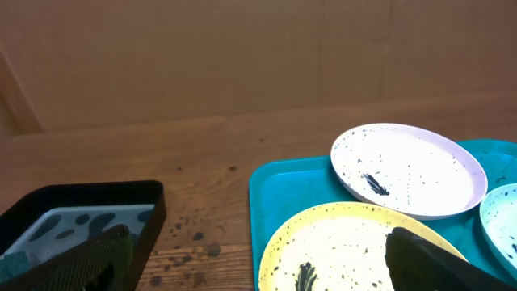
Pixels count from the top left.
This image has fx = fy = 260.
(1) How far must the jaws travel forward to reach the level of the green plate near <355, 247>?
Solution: Approximately 12.8 cm
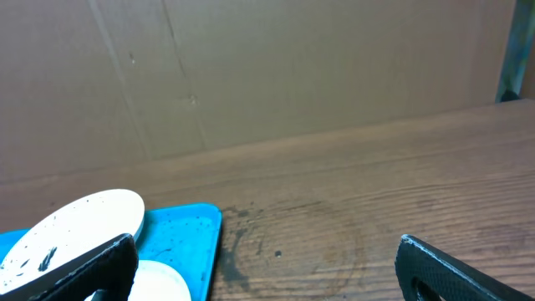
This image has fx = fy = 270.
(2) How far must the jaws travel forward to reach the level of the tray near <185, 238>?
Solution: Approximately 21.7 cm
